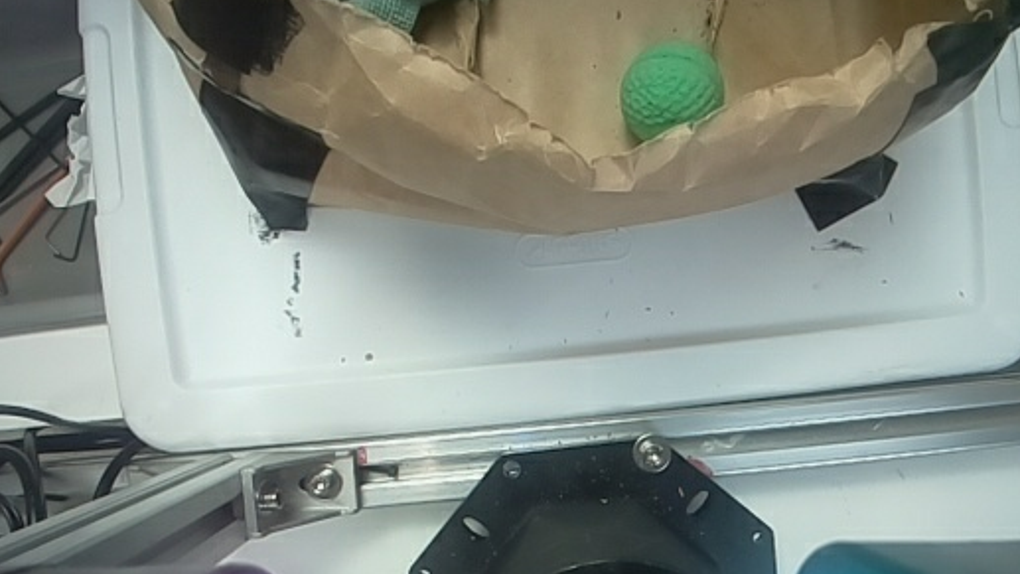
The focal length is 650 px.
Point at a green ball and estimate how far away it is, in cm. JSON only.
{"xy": [675, 89], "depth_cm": 24.7}
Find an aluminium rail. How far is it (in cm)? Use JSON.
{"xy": [454, 468], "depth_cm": 29.2}
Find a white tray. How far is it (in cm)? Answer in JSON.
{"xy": [573, 322], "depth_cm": 28.9}
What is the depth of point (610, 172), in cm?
15.3
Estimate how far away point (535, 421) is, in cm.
28.9
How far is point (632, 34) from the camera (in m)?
0.281
